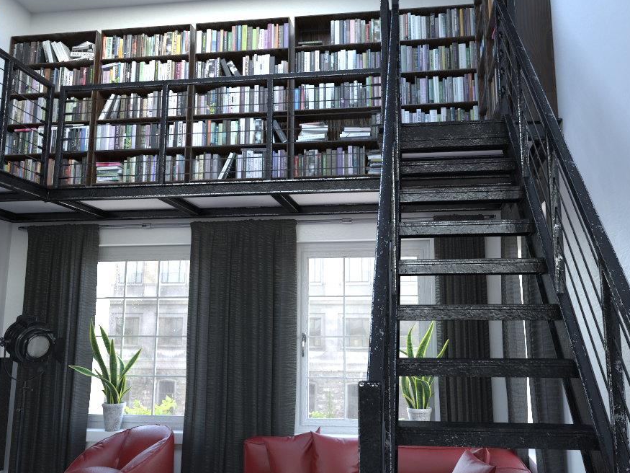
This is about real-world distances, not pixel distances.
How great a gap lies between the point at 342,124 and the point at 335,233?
97cm

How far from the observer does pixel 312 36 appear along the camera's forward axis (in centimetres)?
576

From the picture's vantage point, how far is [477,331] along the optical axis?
5.05m

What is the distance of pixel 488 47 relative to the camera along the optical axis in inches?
157

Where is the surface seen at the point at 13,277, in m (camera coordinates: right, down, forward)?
(-2.76, 0.38, 5.91)

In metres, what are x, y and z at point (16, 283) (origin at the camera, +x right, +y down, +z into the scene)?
(-2.73, 0.42, 5.90)

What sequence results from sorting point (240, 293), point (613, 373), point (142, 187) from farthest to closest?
1. point (240, 293)
2. point (142, 187)
3. point (613, 373)

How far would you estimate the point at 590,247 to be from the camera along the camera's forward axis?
1724 millimetres

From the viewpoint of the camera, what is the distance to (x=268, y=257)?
542 cm

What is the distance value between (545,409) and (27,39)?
5462 millimetres

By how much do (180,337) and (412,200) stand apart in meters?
3.49

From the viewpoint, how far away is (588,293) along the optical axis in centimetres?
286

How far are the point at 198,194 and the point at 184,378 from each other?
1.84 meters

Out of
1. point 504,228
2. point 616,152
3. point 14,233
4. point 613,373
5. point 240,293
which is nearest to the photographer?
point 613,373

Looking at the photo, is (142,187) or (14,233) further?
(14,233)

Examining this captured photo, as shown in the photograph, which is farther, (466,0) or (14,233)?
(14,233)

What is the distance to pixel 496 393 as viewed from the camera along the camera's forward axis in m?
5.09

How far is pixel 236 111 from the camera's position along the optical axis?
5.51 meters

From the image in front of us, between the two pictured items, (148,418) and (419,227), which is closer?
(419,227)

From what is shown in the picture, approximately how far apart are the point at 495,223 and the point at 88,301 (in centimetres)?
416

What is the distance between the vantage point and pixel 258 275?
544cm

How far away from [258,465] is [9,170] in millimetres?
3402

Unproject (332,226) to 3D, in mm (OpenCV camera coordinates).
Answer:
(149, -85, 5493)
